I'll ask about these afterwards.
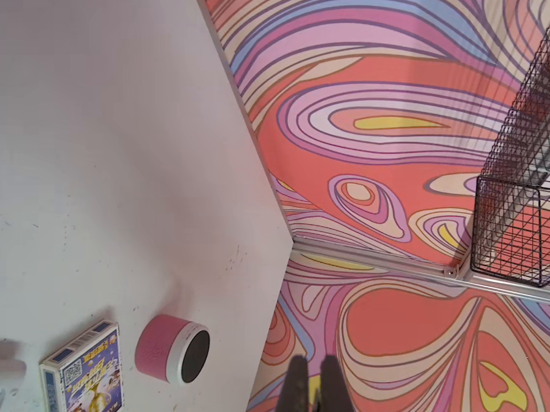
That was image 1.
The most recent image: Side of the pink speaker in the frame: left.
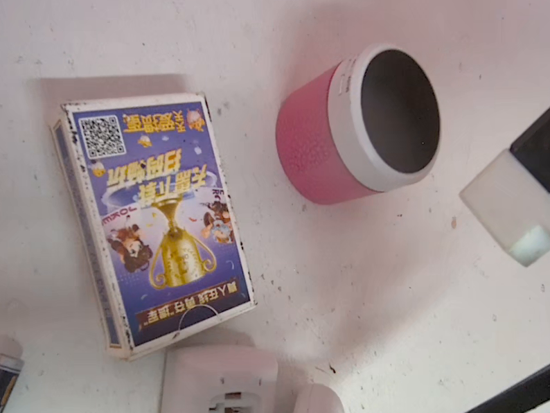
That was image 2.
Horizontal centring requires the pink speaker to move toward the left.
